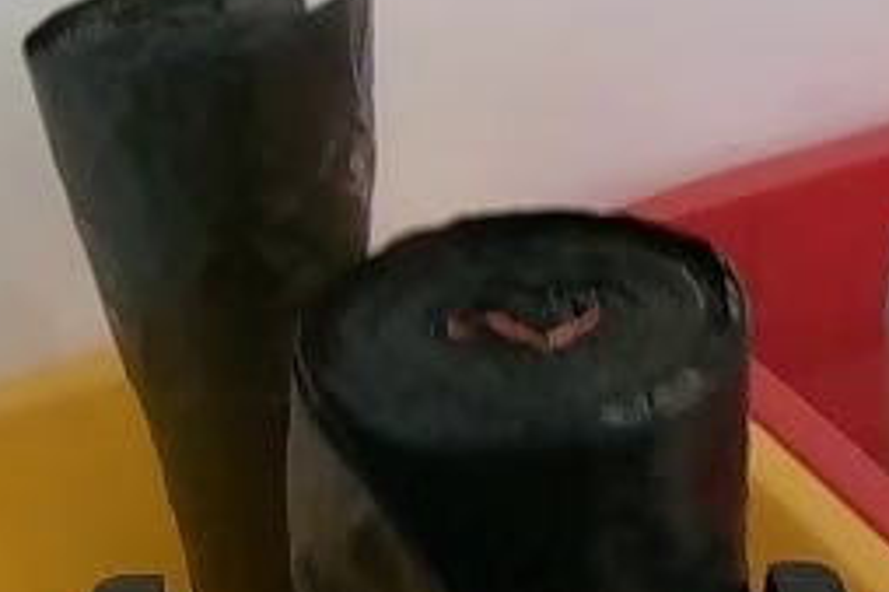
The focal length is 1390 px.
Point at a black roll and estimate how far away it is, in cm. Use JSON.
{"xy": [519, 422], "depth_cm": 13.0}
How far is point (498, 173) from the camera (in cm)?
36.1
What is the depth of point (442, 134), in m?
0.349
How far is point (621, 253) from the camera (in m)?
0.152
